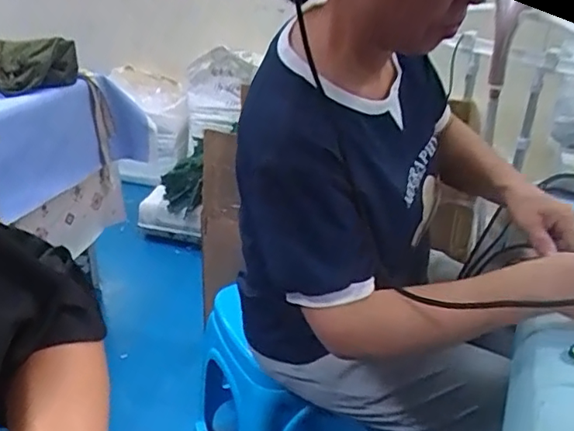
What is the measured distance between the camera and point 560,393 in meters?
0.532

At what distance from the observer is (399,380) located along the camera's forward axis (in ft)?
2.573

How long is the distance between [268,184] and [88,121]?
0.974 m

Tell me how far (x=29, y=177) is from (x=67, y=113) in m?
0.180

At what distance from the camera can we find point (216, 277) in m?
1.438

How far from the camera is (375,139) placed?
0.657 metres

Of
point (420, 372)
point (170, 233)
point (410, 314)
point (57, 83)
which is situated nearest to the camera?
point (410, 314)

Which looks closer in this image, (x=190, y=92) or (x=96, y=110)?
(x=96, y=110)

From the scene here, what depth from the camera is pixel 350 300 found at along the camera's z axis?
0.605 meters

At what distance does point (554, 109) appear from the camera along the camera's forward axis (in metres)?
1.486

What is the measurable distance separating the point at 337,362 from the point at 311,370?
0.137ft

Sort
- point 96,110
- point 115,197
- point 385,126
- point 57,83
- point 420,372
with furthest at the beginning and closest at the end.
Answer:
point 115,197 > point 96,110 > point 57,83 > point 420,372 > point 385,126

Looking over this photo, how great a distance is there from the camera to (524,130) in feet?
5.196

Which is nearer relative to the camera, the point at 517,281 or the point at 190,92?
the point at 517,281

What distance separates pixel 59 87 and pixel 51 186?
0.803 feet

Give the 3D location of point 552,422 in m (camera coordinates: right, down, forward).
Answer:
(0.220, 0.172, 0.495)

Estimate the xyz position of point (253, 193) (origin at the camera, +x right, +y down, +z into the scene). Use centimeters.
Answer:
(-4.0, -2.5, 66.8)

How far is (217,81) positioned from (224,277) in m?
1.197

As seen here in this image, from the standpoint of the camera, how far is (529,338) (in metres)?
0.605

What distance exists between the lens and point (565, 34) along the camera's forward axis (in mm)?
1357

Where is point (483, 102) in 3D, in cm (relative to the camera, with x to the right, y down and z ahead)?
(60.2, -34.9, 182.7)

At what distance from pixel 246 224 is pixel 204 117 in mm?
1645

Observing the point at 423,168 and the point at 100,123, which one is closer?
the point at 423,168
